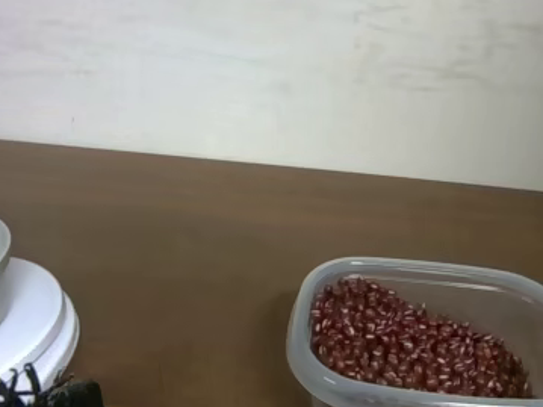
Which has the lower depth value, the spot at pixel x=300, y=335 or the spot at pixel x=251, y=260? -> The spot at pixel x=300, y=335
Which has the lower depth value, the spot at pixel x=247, y=56 or the spot at pixel x=245, y=297? -> The spot at pixel x=245, y=297
How far off is the spot at pixel x=188, y=180 from whoever took this picture? -> 59.1 centimetres
What's the depth to the spot at pixel x=480, y=171? -> 59.7 centimetres
